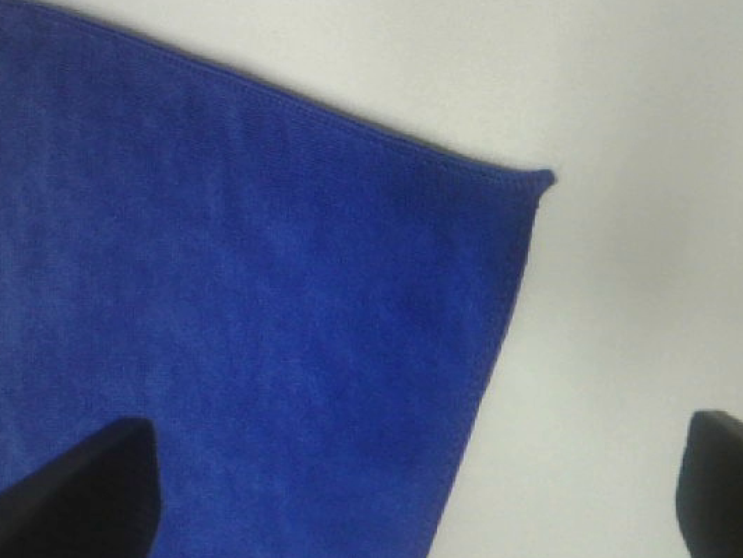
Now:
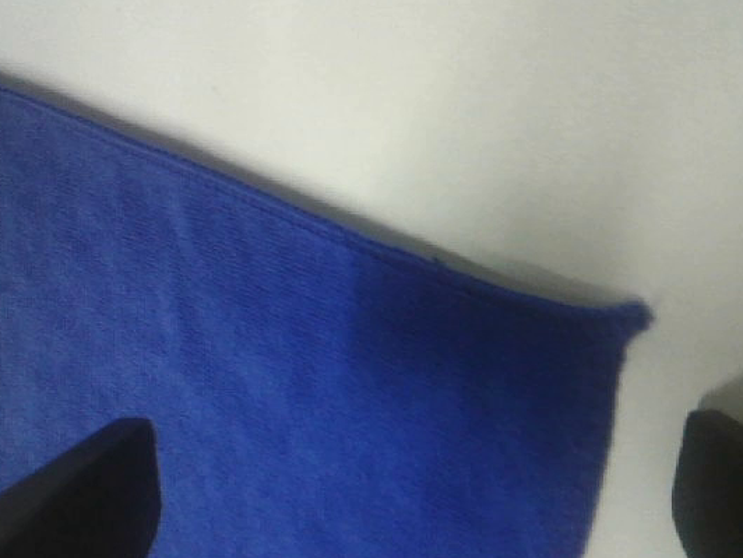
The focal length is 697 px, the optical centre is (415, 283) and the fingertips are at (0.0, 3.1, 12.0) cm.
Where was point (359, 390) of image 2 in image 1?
[361, 242]
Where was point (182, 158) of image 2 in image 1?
[245, 79]
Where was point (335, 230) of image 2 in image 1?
[359, 127]
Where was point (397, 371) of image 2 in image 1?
[391, 225]
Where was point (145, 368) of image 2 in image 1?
[188, 241]
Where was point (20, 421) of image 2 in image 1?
[56, 299]
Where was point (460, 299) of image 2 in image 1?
[439, 171]
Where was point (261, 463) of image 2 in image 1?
[279, 305]
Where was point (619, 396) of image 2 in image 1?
[534, 230]
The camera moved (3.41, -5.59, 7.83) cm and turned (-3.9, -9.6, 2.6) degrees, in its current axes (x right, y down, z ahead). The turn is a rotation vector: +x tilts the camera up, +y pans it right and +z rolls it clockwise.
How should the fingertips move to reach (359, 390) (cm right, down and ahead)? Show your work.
In image 1: (361, 242)
Lens distortion: small
With the camera's turn undone = (361, 242) rotated by (3.9, 9.6, -2.6) degrees = (475, 194)
Shift in y = 194 - 390 = -196 px
Pixels from centre = 194 - 283 = -89 px
Depth = (focal length * move down - pixels from centre * move ahead) / shift = (697 * (-5.59) - (-89) * 7.83) / (-196) = (-3896.23 - (-696.87)) / (-196) = -3199.36 / (-196) = 16.3 cm
Right of the camera = (x - centre x) * depth / focal length = (359 - 415) * 16.3 / 697 = -1.3 cm
Down from the camera = (y - centre y) * depth / focal length = (390 - 283) * 16.3 / 697 = 2.5 cm
Offset = (right, down, depth) - fingertips = (-1.3, 2.5, 16.3) - (0.0, 3.1, 12.0) = (-1.3, -0.6, 4.3) cm
If I closed now, would that point be between the fingertips? no
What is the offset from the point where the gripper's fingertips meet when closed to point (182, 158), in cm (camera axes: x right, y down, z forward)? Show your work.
In image 1: (245, 79)
Lens distortion: small
With the camera's turn undone = (245, 79) rotated by (3.9, 9.6, -2.6) degrees = (353, 38)
Shift in x = 353 - 182 = 171 px
Pixels from centre = 353 - 415 = -62 px
Depth = (focal length * move right - pixels from centre * move ahead) / shift = (697 * 3.41 - (-62) * 7.83) / 171 = (2376.77 - (-485.46)) / 171 = 2862.23 / 171 = 16.7 cm
Right of the camera = (x - centre x) * depth / focal length = (182 - 415) * 16.7 / 697 = -5.6 cm
Down from the camera = (y - centre y) * depth / focal length = (158 - 283) * 16.7 / 697 = -3.0 cm
Offset = (right, down, depth) - fingertips = (-5.6, -3.0, 16.7) - (0.0, 3.1, 12.0) = (-5.6, -6.1, 4.7) cm
If I closed now, would that point be between the fingertips? no
